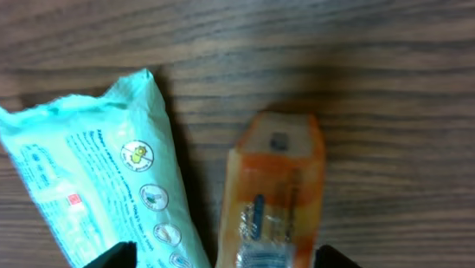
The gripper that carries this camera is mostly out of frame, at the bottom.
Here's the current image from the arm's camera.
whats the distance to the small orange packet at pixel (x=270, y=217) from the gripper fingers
Close to 2.8 centimeters.

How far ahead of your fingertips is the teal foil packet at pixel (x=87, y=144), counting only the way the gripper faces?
The teal foil packet at pixel (x=87, y=144): 3.0 centimeters.

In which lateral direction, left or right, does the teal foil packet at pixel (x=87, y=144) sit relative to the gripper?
left

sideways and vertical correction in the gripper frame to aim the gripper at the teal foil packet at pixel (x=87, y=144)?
Move the gripper 5.5 centimeters to the left and 2.9 centimeters up.

